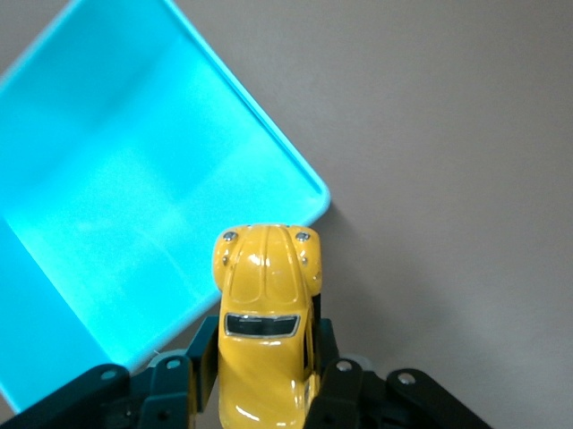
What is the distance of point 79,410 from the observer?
0.09m

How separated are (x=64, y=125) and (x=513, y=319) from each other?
0.47m

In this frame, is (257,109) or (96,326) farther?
(96,326)

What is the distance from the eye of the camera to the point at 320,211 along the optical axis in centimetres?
30.3

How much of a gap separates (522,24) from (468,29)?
0.146 feet

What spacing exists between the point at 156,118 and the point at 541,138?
37.1 cm

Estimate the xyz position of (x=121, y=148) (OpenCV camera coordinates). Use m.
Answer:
(-0.179, -0.074, 0.369)

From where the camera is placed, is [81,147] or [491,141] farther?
[81,147]

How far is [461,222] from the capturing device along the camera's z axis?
12.80 inches

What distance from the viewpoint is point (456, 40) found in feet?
1.03

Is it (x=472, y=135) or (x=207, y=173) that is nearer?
(x=472, y=135)

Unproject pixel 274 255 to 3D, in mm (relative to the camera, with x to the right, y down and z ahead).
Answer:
(-6, 16, 148)

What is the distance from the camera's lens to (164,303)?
374mm

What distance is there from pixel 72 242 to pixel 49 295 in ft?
0.20

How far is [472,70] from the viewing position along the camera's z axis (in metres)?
0.31

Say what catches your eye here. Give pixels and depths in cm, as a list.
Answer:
- car (266, 313): 14.3 cm

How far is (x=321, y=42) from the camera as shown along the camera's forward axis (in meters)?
0.33

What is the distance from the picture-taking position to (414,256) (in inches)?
13.13
